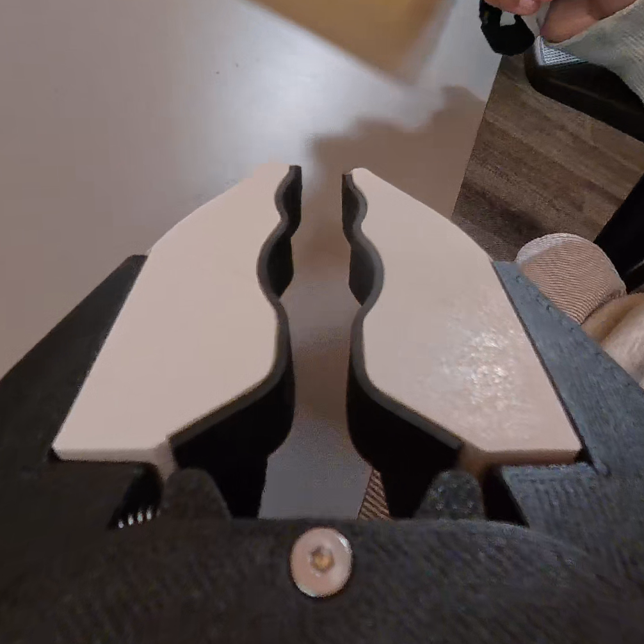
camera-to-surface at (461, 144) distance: 27.4cm
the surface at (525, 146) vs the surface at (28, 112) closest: the surface at (28, 112)
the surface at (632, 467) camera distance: 6.6cm
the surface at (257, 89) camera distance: 23.7cm
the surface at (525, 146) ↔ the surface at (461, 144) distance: 154.7cm
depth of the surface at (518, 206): 144.7cm
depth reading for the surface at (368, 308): 8.7cm
